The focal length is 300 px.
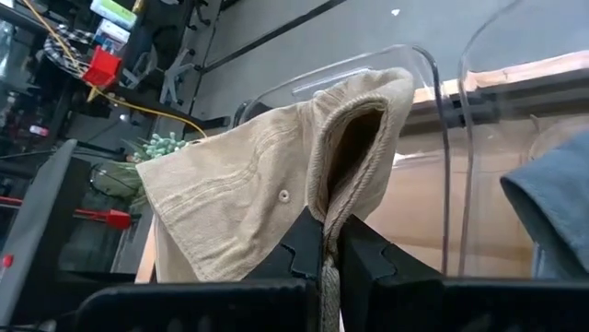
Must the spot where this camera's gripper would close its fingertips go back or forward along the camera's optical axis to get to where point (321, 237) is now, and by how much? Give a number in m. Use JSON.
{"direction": "back", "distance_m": 0.029}

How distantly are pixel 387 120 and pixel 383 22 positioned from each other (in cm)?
164.0

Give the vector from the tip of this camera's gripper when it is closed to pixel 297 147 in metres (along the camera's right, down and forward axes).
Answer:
(-0.012, -0.030, 0.069)

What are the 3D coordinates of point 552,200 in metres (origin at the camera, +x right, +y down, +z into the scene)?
(0.120, 0.016, 0.141)

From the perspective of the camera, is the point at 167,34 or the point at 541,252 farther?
the point at 167,34

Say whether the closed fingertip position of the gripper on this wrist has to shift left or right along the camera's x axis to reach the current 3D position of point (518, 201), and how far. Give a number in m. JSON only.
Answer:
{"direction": "right", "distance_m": 0.101}

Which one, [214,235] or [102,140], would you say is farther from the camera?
[102,140]

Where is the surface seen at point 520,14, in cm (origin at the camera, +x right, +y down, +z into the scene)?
(16.4, -11.4, 22.1)

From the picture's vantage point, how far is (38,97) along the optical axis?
285.6 centimetres

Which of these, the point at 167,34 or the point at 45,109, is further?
the point at 167,34

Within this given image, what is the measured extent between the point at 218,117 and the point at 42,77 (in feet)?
6.211

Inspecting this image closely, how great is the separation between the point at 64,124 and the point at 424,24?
342.3 cm

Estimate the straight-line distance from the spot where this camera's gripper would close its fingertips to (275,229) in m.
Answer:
0.071

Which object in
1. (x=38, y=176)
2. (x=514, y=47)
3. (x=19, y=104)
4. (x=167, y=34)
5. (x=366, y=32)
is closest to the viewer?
(x=514, y=47)

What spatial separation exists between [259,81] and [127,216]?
2.117 m

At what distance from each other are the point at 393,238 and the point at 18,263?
896 mm

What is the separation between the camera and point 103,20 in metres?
1.810

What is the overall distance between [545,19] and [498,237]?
0.155m

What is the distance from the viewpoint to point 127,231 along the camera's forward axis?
308.7 cm

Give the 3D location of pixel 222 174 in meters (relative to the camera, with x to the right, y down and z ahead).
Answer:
(-0.050, 0.005, 0.193)

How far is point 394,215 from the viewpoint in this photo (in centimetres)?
25.0

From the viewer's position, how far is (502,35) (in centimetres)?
22.6

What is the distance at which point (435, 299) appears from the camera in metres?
0.038

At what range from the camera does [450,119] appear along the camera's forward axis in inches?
9.11

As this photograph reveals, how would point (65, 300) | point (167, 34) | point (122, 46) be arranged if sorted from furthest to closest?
point (167, 34) → point (122, 46) → point (65, 300)

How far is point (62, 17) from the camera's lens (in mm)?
2333

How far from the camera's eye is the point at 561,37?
19.4 centimetres
